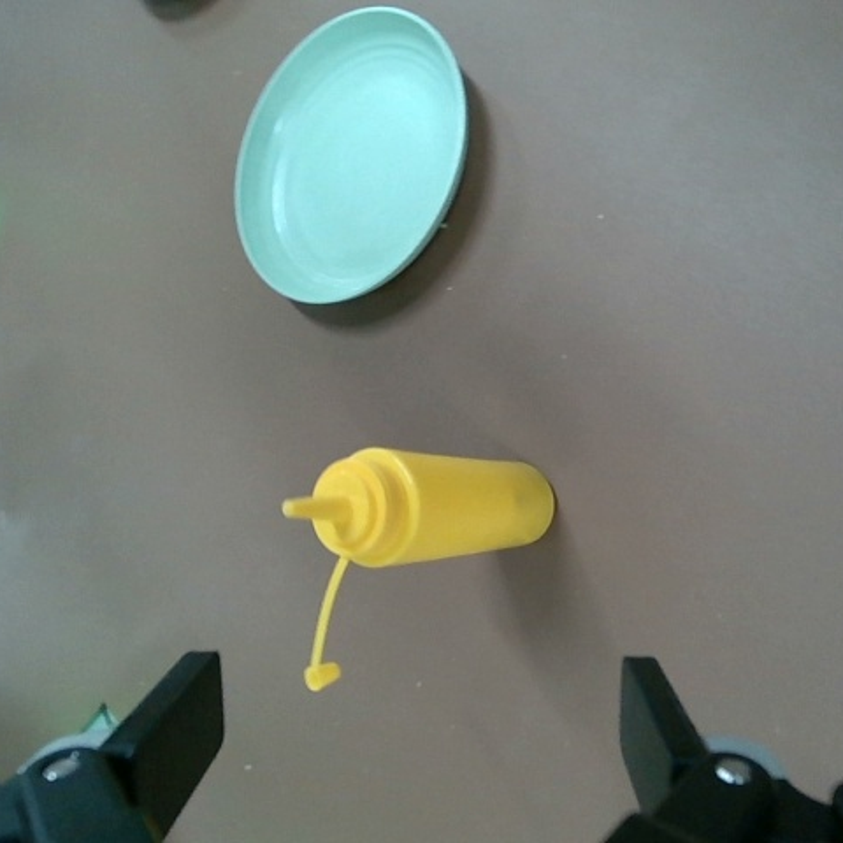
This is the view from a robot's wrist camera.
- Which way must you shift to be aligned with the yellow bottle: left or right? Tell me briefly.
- It's left for the yellow bottle.
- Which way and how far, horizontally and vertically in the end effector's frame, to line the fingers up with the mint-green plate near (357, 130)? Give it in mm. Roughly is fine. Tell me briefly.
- Move 66 mm left and 226 mm up.
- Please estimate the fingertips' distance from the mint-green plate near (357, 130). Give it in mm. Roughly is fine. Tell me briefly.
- 410 mm in a straight line.
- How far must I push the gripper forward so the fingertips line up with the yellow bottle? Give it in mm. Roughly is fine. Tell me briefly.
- Around 95 mm forward.
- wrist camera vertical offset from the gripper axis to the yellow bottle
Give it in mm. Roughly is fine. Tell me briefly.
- Approximately 17 mm up.
